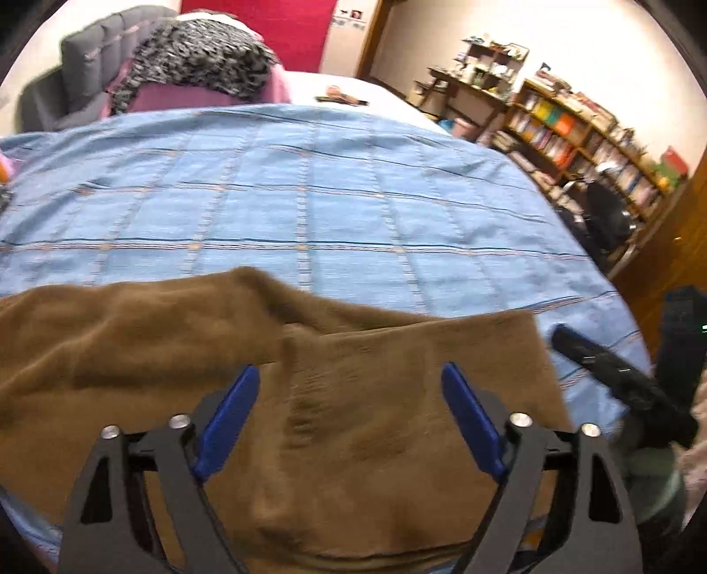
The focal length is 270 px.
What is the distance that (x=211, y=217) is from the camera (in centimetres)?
31.7

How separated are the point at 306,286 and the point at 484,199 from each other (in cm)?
48.5

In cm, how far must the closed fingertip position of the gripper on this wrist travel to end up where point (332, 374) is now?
7.2

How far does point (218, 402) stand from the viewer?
0.292 feet

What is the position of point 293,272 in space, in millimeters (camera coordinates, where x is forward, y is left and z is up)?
(299, 63, 21)

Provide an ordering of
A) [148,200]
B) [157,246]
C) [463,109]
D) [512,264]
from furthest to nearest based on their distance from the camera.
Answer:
1. [463,109]
2. [512,264]
3. [148,200]
4. [157,246]

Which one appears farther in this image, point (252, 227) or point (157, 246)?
point (252, 227)

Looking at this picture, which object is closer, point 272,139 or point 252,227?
point 252,227

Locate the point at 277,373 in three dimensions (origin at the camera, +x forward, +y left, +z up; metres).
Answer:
(0.190, 0.054, -0.061)

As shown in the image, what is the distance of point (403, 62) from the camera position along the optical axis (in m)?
3.413

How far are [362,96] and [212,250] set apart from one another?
1.881 metres

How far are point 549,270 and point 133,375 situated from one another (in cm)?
65.9

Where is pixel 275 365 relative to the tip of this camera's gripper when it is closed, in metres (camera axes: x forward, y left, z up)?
(0.063, 0.056, -0.021)

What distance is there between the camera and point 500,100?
1.852m

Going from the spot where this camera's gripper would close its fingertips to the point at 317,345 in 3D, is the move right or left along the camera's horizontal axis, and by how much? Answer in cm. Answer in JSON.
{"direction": "left", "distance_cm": 2.5}

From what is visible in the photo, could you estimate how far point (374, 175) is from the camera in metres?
0.482

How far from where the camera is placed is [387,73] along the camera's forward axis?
154.63 inches

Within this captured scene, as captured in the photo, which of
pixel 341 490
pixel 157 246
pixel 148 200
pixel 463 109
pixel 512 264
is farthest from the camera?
pixel 463 109

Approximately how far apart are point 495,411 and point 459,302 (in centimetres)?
27.9

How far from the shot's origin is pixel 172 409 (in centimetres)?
16.0

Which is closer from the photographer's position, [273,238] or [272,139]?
[273,238]

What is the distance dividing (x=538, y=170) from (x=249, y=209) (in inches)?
99.60

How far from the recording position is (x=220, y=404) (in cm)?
8.8

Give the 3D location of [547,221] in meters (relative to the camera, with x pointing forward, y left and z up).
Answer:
(0.584, -0.539, 0.191)

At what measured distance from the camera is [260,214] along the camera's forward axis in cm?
34.2

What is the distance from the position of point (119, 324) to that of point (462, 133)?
320.1 centimetres

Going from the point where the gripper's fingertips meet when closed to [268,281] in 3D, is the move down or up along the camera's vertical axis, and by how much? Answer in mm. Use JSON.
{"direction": "up", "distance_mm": 43}
